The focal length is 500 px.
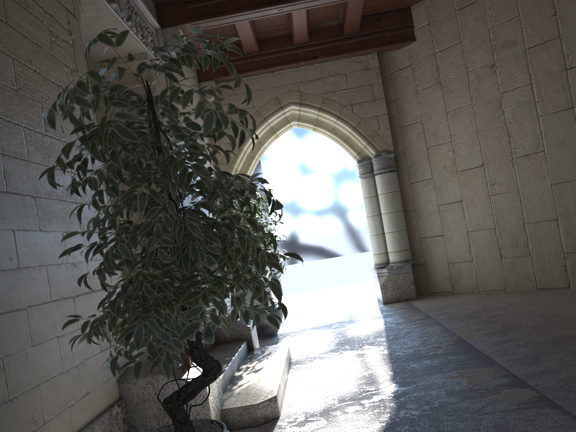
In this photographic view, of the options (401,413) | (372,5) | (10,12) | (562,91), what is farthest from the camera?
(372,5)

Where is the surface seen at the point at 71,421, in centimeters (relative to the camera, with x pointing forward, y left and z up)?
(190, 83, -69)

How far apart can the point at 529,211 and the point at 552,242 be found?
0.37 meters

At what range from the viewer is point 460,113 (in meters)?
5.42

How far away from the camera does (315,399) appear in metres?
2.79

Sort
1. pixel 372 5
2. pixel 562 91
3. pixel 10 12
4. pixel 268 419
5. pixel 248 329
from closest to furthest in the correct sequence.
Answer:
pixel 10 12 < pixel 268 419 < pixel 248 329 < pixel 562 91 < pixel 372 5

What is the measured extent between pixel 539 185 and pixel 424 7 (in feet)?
7.78

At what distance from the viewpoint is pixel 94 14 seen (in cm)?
318

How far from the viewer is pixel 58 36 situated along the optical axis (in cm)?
236

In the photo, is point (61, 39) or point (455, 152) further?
point (455, 152)

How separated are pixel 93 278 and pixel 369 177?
4.26 meters

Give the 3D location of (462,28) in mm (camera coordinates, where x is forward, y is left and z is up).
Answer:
(5307, -1854, 2239)

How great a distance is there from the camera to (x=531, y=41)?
4821 millimetres

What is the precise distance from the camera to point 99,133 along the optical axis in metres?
1.41

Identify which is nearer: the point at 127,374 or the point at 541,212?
the point at 127,374

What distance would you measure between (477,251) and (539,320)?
71.3 inches

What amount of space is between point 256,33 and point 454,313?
3.73 meters

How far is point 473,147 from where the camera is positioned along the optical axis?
17.6ft

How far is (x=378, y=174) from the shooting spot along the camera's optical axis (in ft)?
19.3

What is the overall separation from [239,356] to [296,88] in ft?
11.9

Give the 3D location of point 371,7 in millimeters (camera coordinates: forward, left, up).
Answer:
(5545, -930, 2584)

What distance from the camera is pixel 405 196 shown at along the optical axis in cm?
606

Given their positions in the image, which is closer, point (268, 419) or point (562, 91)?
point (268, 419)
